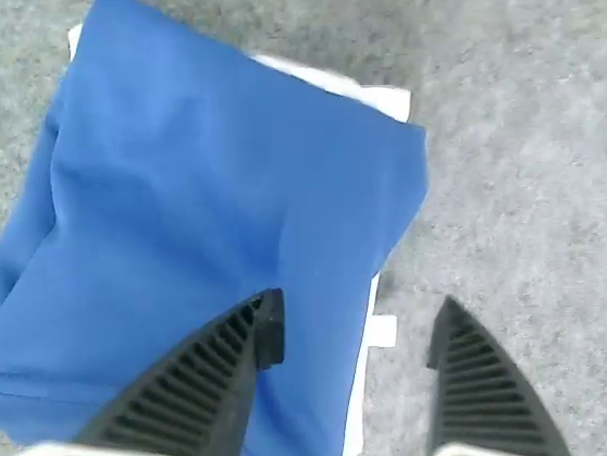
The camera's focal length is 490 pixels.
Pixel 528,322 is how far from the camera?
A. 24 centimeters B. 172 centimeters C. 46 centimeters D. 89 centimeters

A

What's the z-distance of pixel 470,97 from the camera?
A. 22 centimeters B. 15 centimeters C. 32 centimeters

A

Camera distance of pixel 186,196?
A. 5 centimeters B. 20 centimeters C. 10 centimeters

B

